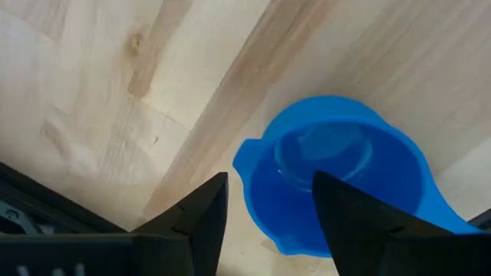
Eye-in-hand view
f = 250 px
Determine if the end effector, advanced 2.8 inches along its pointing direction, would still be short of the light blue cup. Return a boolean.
false
